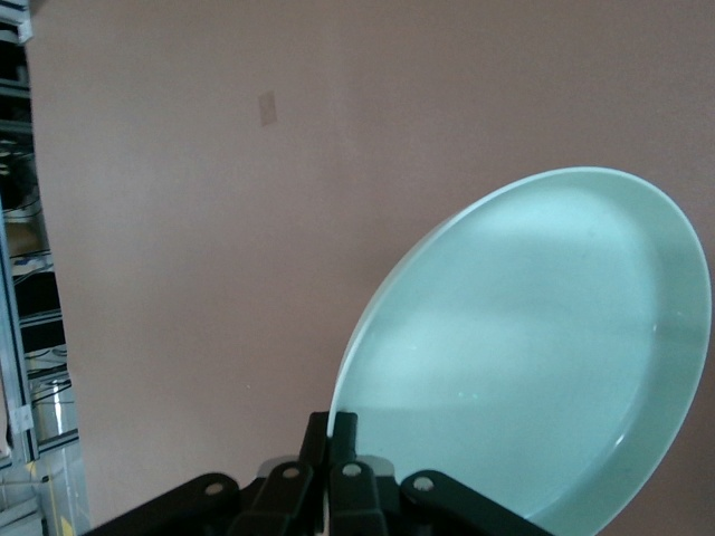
### Pick the farther one: the point at (427,310) or the point at (496,144).
The point at (496,144).

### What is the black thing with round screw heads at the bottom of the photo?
It's the robot's gripper, with its jaws closed on something.

### Report the depth value at the point at (142,303).
645 millimeters.

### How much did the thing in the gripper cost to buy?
The photo can't tell us what it cost.

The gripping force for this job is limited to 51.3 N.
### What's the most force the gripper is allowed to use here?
It may use up to 51.3 N of gripping force.

### Distance from camera: which is greater, the point at (695,340) or the point at (431,273)?
The point at (695,340).

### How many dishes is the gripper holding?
Just one.

